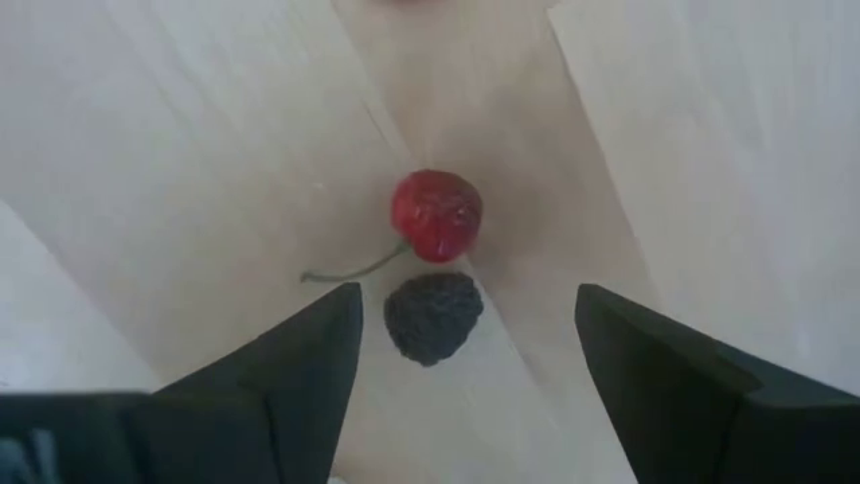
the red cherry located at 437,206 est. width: 21 millimetres
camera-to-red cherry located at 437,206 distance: 106 millimetres
